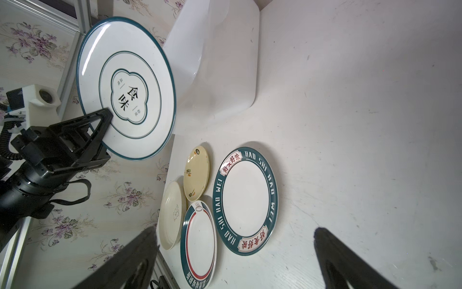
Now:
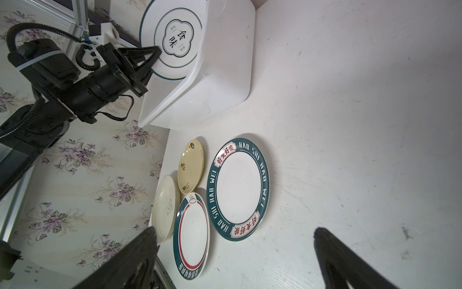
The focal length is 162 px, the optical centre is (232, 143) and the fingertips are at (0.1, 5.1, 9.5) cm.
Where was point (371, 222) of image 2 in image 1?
[391, 248]
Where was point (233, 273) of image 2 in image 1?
[241, 286]
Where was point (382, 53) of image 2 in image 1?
[401, 58]
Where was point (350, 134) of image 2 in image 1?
[365, 149]
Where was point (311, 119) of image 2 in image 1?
[321, 130]
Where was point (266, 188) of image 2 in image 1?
[274, 202]
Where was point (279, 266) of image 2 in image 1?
[289, 285]
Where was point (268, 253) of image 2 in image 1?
[277, 270]
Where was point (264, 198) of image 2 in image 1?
[272, 212]
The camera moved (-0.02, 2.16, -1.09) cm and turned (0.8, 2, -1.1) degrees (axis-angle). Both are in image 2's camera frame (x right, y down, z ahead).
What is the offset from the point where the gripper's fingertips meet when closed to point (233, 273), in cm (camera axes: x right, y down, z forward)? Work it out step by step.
Same point in image 1: (241, 286)
Lens distortion: small
With the camera's turn undone = (241, 286) rotated by (-0.8, -2, 1.1) degrees = (233, 290)
Parallax in y = 290 - 273 = 17 px
Pixels from centre = 290 - 143 = 147 px
Depth = (focal length * move down - pixels from centre * move ahead) / parallax = (162 * 2.16 - 147 * (-1.09)) / 17 = (349.92 - (-160.23)) / 17 = 510.15 / 17 = 30.0 cm
Right of the camera ≈ 0.2 cm
Down from the camera ≈ 22.4 cm
Offset = (right, down, depth) - fingertips = (0.2, 22.4, 30.0) - (0.1, 5.1, 9.5) = (0.1, 17.3, 20.5) cm
Would the fingertips close on that exact spot? no
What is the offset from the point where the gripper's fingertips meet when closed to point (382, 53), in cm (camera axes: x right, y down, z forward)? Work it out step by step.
Same point in image 1: (401, 58)
Lens distortion: small
With the camera's turn undone = (401, 58) rotated by (-0.8, -2, 1.1) degrees = (390, 67)
Parallax in y = 67 - 53 = 14 px
Pixels from centre = 67 - 143 = -76 px
Depth = (focal length * move down - pixels from centre * move ahead) / parallax = (162 * 2.16 - (-76) * (-1.09)) / 14 = (349.92 - 82.84) / 14 = 267.08 / 14 = 19.1 cm
Right of the camera ≈ 17.8 cm
Down from the camera ≈ -10.0 cm
Offset = (right, down, depth) - fingertips = (17.8, -10.0, 19.1) - (0.1, 5.1, 9.5) = (17.7, -15.1, 9.6) cm
Would the fingertips close on that exact spot? no
